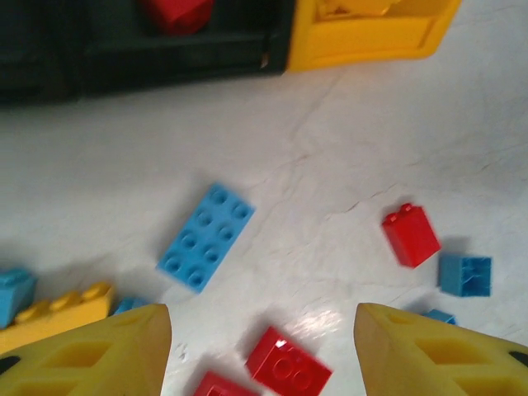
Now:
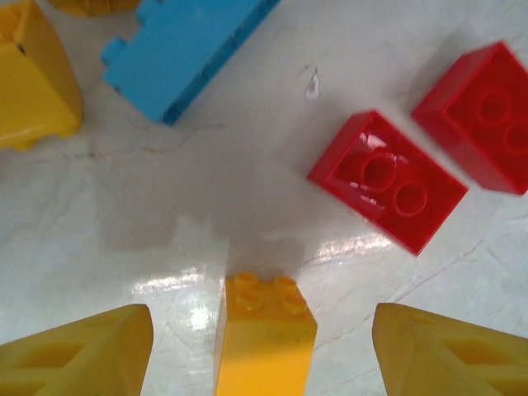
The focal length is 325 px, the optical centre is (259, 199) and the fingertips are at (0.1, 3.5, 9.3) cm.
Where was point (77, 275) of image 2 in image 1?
out of view
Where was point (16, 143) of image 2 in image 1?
out of view
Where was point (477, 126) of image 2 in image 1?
[274, 380]
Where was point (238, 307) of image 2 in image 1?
out of view
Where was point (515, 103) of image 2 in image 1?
[295, 363]
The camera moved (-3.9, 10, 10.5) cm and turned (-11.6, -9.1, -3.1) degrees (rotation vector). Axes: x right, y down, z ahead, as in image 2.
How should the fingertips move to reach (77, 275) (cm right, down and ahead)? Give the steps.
Match in image 1: out of view, so can't triangulate
Estimated depth ≈ 12.9 cm
Right of the camera = (x − centre x) × depth ÷ focal length = (77 − 259) × 12.9 ÷ 325 = -7.2 cm
Down from the camera = (y − centre y) × depth ÷ focal length = (275 − 199) × 12.9 ÷ 325 = 3.0 cm
From the fingertips = (right, down, depth) − fingertips = (-7.2, 3.0, 12.9) − (0.1, 3.5, 9.3) = (-7.3, -0.5, 3.6) cm
Between the fingers? no
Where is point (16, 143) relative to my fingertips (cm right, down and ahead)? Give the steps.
Match in image 1: out of view, so can't triangulate
Estimated depth ≈ 10.5 cm
Right of the camera = (x − centre x) × depth ÷ focal length = (16 − 259) × 10.5 ÷ 325 = -7.9 cm
Down from the camera = (y − centre y) × depth ÷ focal length = (143 − 199) × 10.5 ÷ 325 = -1.8 cm
From the fingertips = (right, down, depth) − fingertips = (-7.9, -1.8, 10.5) − (0.1, 3.5, 9.3) = (-8.0, -5.3, 1.2) cm
Between the fingers? no
